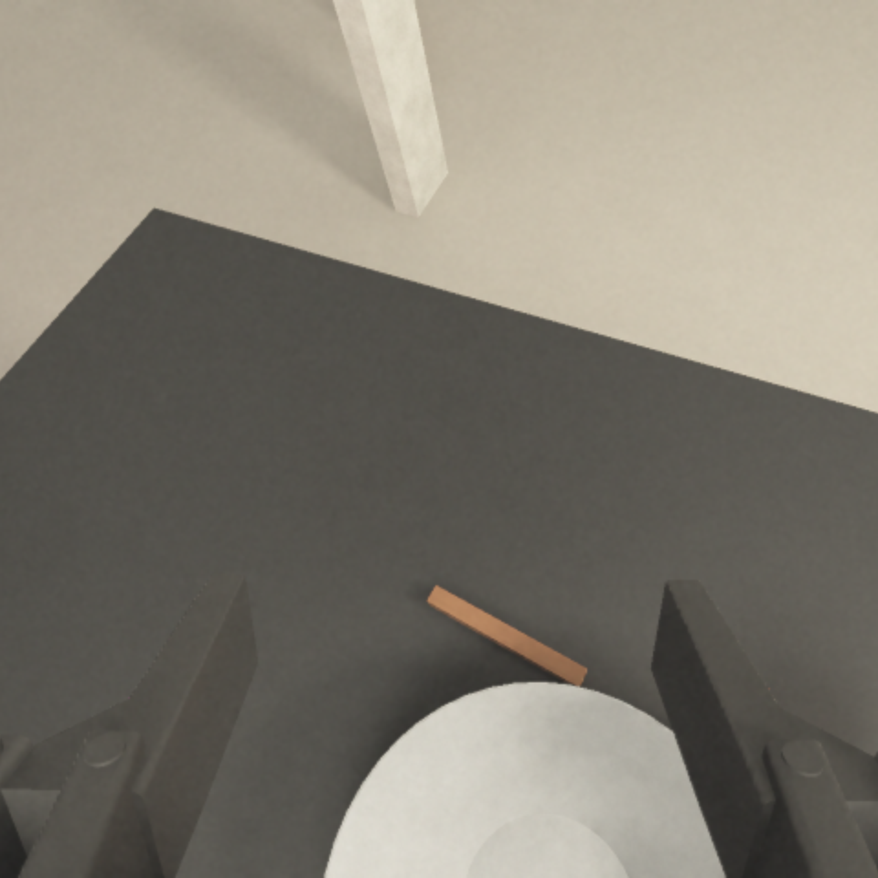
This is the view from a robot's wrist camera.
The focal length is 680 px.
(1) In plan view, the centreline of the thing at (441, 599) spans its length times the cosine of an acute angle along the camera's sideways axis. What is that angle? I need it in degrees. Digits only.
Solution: 32
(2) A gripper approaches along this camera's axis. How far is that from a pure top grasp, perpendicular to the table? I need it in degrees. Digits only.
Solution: 31
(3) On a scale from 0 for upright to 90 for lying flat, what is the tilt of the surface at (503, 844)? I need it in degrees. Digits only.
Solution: 90
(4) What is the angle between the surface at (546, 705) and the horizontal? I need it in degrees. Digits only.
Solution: 44
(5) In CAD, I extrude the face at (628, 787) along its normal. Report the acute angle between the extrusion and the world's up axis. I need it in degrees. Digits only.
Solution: 43
